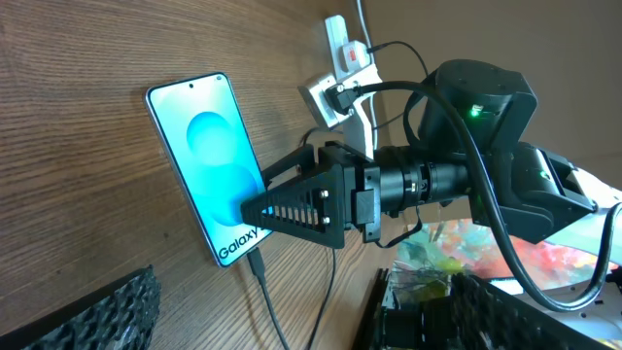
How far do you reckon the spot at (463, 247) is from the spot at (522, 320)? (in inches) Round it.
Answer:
100 inches
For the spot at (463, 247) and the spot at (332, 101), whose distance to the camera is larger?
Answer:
The spot at (463, 247)
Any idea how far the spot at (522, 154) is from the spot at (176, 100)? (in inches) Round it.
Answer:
11 inches
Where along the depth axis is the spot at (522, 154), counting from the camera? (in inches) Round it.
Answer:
10 inches
